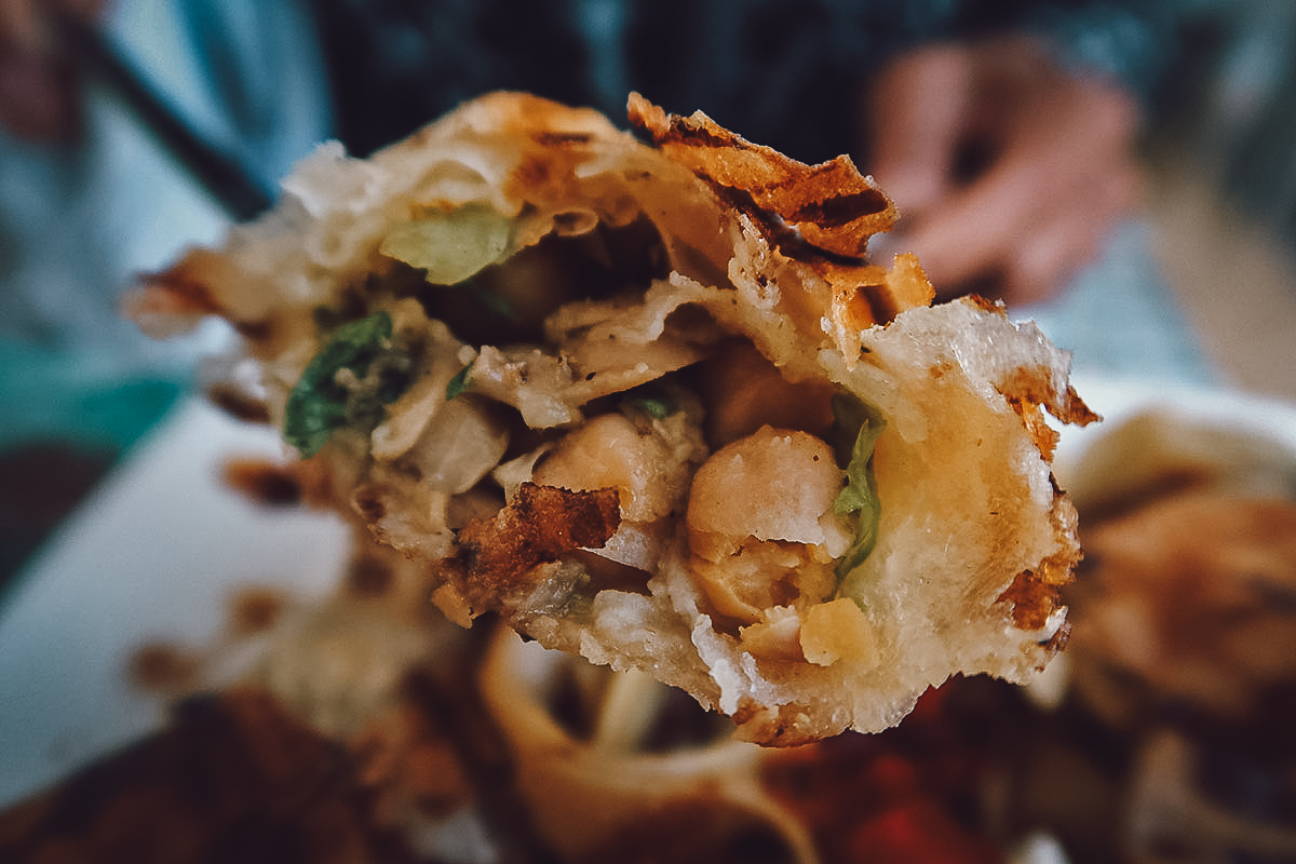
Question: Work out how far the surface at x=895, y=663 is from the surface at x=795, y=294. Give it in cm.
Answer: 2.6 cm.

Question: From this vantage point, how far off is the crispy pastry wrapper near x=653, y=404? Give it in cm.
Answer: 7.8 cm.

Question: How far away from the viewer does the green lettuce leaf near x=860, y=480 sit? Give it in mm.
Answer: 70 mm.

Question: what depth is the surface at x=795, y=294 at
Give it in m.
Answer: 0.069 m.

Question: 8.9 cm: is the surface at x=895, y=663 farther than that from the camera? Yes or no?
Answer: No.

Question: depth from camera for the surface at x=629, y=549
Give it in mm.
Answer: 74 mm.

